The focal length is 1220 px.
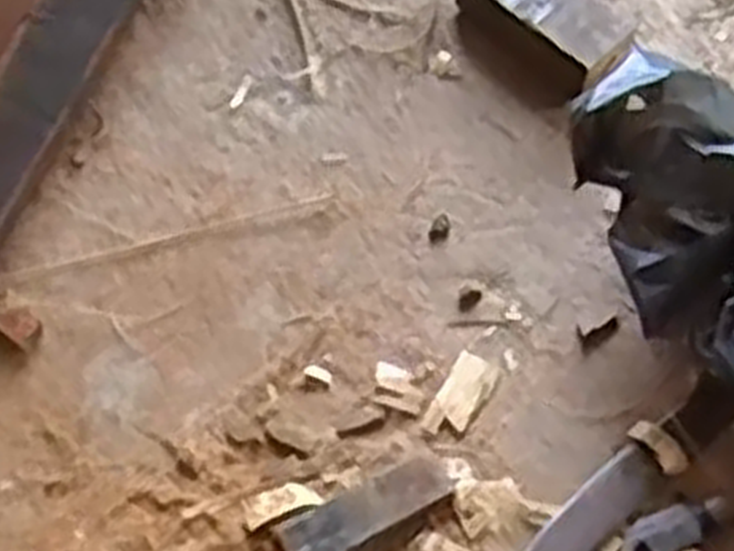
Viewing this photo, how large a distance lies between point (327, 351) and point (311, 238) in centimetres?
8.7

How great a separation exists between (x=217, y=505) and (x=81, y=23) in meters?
0.362

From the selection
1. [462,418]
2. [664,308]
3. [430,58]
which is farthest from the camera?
[430,58]

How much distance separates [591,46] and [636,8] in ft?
0.282

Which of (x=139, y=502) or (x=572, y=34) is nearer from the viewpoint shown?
(x=139, y=502)

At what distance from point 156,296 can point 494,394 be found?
24.3 cm

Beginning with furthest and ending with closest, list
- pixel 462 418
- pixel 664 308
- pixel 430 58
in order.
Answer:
pixel 430 58
pixel 462 418
pixel 664 308

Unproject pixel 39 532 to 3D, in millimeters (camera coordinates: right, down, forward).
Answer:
(-209, 164, 787)

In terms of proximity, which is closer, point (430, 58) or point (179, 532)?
point (179, 532)

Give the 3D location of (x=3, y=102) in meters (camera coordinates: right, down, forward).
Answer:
(-0.256, -0.122, 0.864)

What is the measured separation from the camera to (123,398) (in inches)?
32.31

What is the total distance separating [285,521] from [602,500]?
20.1 cm

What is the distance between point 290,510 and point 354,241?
0.661ft

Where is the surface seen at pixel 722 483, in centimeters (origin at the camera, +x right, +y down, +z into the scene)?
(22.7, 13.3, 78.3)

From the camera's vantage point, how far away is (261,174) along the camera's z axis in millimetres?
897

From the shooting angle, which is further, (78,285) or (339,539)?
(78,285)

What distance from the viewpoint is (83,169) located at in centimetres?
90.7

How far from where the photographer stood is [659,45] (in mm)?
934

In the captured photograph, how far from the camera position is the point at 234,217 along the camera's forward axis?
88.1 centimetres

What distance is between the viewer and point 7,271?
86.7cm

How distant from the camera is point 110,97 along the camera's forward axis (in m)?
0.931

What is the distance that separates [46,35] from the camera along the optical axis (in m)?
0.882

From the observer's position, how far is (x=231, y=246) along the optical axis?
2.861 ft
